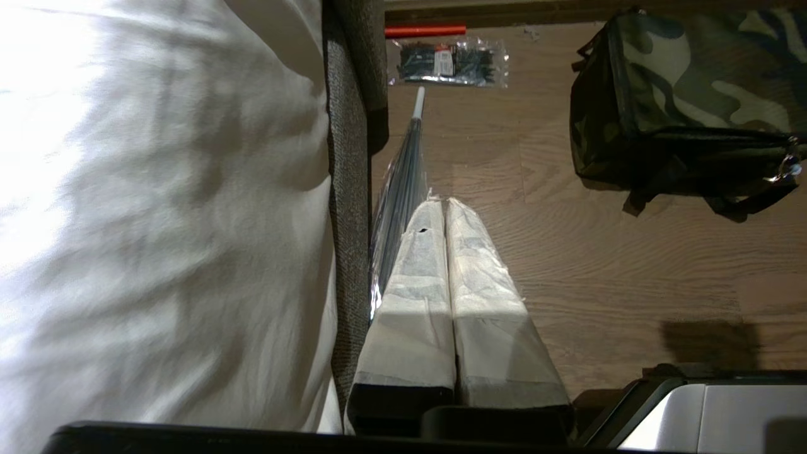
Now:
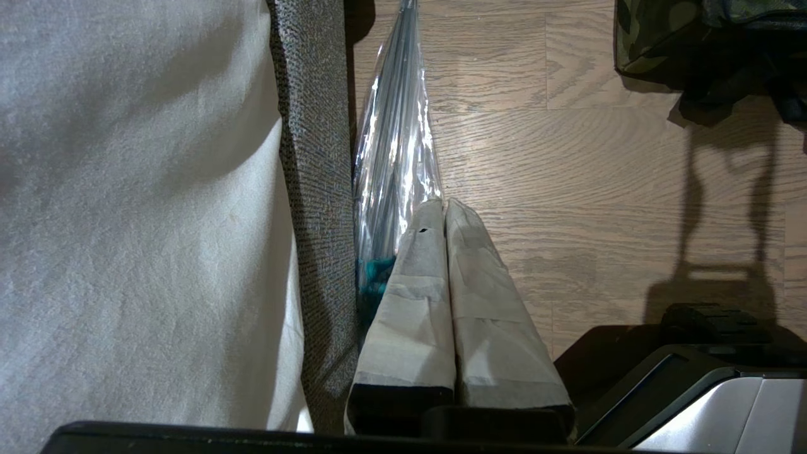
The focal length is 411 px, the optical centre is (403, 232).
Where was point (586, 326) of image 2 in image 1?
[577, 390]
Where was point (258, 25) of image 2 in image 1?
[323, 117]
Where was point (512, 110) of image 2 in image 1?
[497, 203]
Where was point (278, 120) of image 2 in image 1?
[328, 176]
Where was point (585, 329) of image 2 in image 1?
[576, 393]
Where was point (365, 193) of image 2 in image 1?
[378, 265]
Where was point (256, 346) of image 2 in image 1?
[313, 299]
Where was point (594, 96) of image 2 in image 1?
[561, 193]
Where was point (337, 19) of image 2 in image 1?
[363, 132]
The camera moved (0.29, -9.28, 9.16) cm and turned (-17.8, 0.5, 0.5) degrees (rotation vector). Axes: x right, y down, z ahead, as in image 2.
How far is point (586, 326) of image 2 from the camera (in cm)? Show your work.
In image 1: (577, 390)
Lens distortion: small
Without the rotation = (577, 390) rotated by (17.8, -0.5, -0.5) degrees = (562, 254)
Shift in y = 254 − 326 = -72 px
Pixels from centre = 254 − 232 = 22 px
Depth = (focal length × move down − pixels from centre × move ahead) / shift = (411 × (-9.28) − 22 × 9.16) / (-72) = (-3814.08 − 201.52) / (-72) = -4015.6 / (-72) = 55.8 cm
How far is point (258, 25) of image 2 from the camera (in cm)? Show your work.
In image 1: (323, 117)
Lens distortion: small
Without the rotation = (323, 117) rotated by (17.8, -0.5, -0.5) degrees = (305, -39)
Shift in y = -39 − 25 = -64 px
Pixels from centre = -39 − 232 = -271 px
Depth = (focal length × move down − pixels from centre × move ahead) / shift = (411 × (-9.28) − (-271) × 9.16) / (-64) = (-3814.08 − (-2482.36)) / (-64) = -1331.72 / (-64) = 20.8 cm
